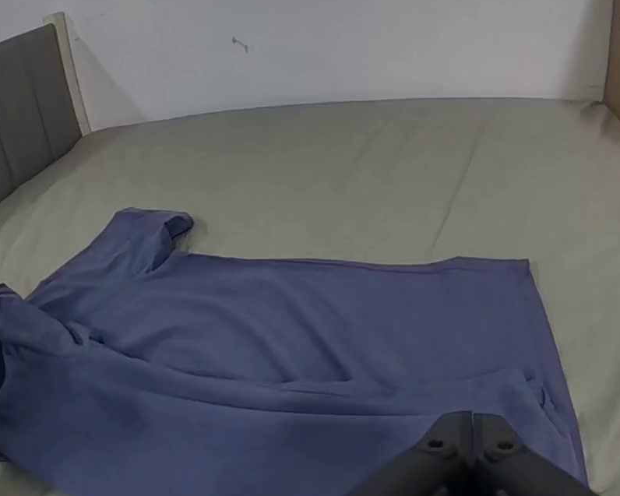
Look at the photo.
(1) What's the distance from my viewpoint to pixel x=91, y=85 in millimeters? Spell it out.
Solution: One thousand two hundred sixty-five millimetres.
(2) Measure the straight-line distance from pixel x=276, y=393 to pixel x=452, y=281. [millimeters] Spell it out.
Solution: Two hundred eleven millimetres.
(3) How far is it from pixel x=91, y=85 over to pixel x=540, y=375 in millimeters? Spell it out.
Solution: One thousand four hundred thirty-one millimetres.
(4) What's the distance to pixel x=540, y=78 from the camera position in millimeters? Spell it out.
Solution: Nine hundred twenty-five millimetres.
(5) What is the Euclidean distance between pixel x=429, y=9 and pixel x=272, y=491 in millimeters? Spell it out.
Solution: One thousand one millimetres.
(6) Is distance camera to pixel x=429, y=9 smaller than 1200 millimetres? Answer yes or no.
Solution: Yes.
